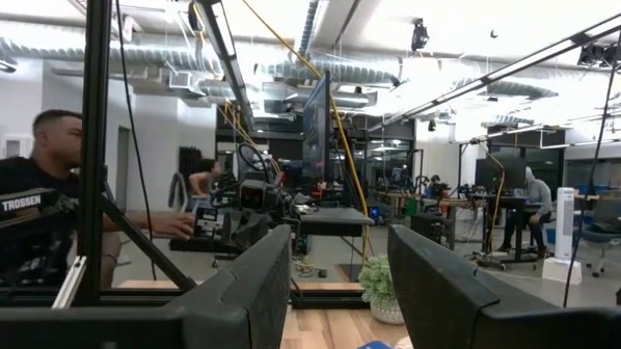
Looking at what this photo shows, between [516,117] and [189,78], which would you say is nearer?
[189,78]

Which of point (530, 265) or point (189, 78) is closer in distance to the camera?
point (530, 265)

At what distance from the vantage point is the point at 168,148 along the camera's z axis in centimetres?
497.8

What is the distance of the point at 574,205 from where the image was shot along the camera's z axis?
3643mm

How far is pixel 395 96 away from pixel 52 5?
418.4cm

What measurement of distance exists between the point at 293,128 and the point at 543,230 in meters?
3.583

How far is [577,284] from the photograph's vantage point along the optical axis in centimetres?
338.2

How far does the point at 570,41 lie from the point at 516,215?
214.1 centimetres

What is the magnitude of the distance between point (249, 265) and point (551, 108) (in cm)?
615.9

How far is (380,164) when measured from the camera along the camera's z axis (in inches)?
211.26

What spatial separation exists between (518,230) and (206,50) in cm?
423.4

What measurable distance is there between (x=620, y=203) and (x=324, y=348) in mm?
4741

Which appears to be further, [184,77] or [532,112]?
[532,112]

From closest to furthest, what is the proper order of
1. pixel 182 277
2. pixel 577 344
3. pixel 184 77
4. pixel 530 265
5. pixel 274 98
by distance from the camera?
pixel 577 344, pixel 182 277, pixel 530 265, pixel 184 77, pixel 274 98

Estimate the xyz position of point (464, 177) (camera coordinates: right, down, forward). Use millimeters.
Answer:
(2355, 41, 5109)

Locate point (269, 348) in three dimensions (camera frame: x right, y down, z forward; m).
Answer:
(-0.009, 0.040, 0.077)

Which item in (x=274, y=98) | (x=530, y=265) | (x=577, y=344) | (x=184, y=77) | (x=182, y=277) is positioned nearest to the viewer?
(x=577, y=344)

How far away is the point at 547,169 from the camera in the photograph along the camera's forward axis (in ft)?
16.724

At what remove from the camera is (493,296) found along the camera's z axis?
62 mm

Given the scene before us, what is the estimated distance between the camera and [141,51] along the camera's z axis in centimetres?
375.7

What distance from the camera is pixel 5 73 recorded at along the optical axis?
3867 mm

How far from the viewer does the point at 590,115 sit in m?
4.834

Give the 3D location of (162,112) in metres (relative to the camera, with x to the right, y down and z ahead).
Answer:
(-2.199, -0.917, 5.010)
